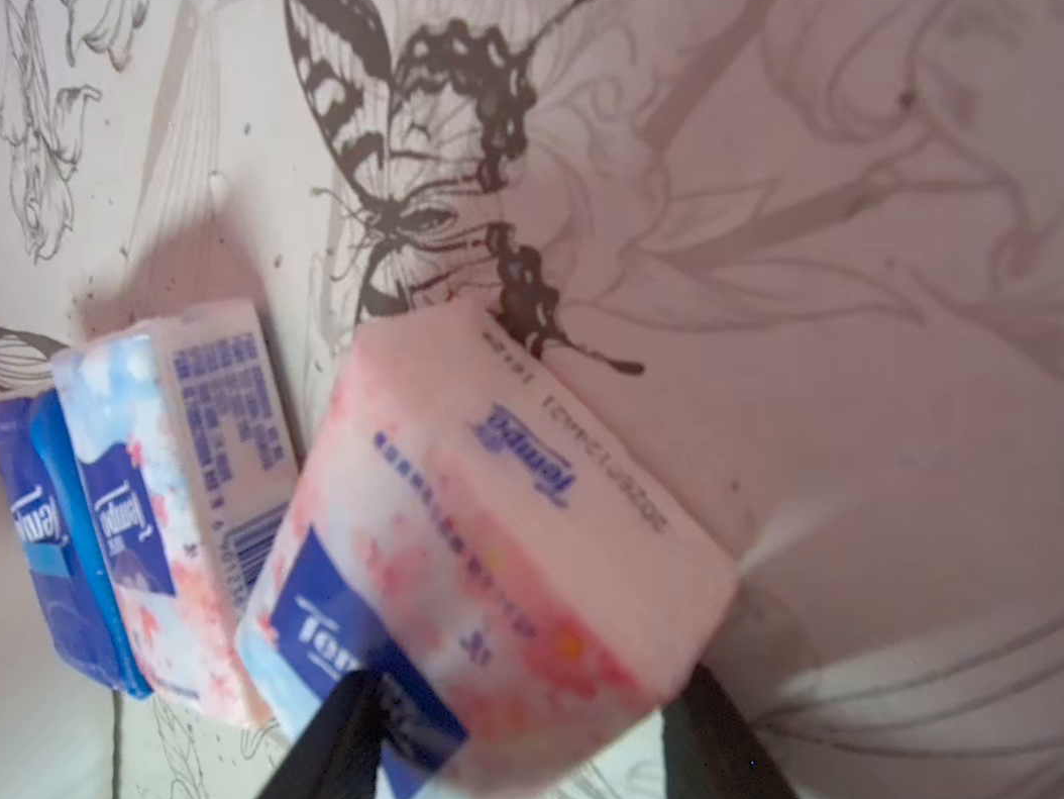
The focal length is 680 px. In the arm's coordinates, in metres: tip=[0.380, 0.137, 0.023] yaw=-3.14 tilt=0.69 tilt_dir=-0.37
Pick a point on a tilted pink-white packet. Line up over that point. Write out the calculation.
Tilted pink-white packet: pixel (492, 525)
Spot straight below the gripper: (527, 708)
Offset right in the image ≈ 0.003 m
Offset up in the image ≈ 0.031 m
Image right, in the arm's axes = (cos(yaw), sin(yaw)) = (cos(-3.14), sin(-3.14)) = (-1.000, -0.002)
Image up, in the arm's axes = (-sin(yaw), cos(yaw)) = (0.002, -1.000)
Move = offset right × image right + offset up × image up = 0.003 × (-1.000, -0.002) + 0.031 × (0.002, -1.000) = (-0.003, -0.031) m
Target = tip + move = (0.380, 0.137) + (-0.003, -0.031) = (0.377, 0.106) m
Distance to move = √((-0.003)² + (-0.031)²) = 0.031 m
Lined up before the move (within 0.02 m)? 0.031 ≥ 0.02, so no
